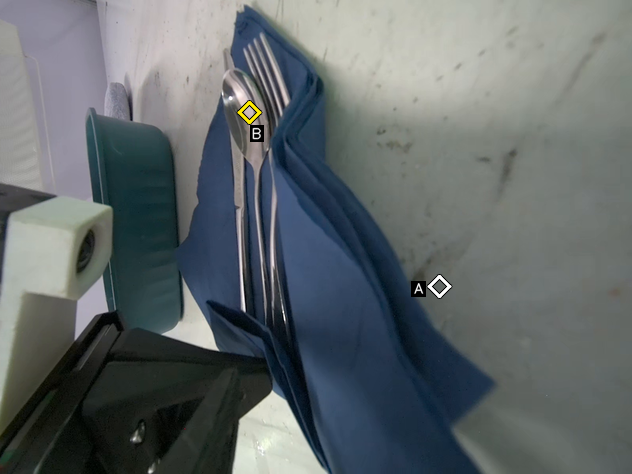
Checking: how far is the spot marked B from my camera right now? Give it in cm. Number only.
13.0
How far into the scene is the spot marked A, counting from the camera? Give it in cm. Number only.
8.8
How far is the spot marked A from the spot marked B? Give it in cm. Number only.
11.0
